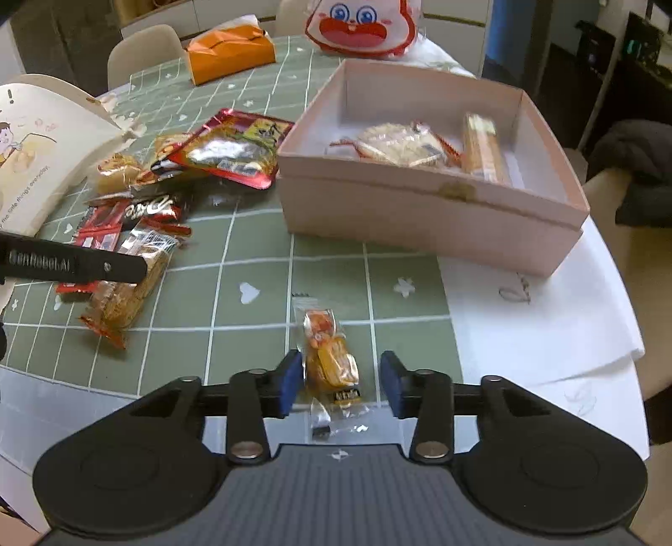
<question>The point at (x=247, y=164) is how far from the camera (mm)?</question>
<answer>237</answer>
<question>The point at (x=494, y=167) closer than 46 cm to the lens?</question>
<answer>yes</answer>
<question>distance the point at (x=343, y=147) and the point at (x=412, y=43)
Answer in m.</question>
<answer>0.336</answer>
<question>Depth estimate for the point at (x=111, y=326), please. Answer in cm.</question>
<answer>17.4</answer>
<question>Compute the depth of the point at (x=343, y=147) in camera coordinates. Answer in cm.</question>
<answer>26.5</answer>
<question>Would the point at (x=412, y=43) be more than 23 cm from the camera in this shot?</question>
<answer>yes</answer>
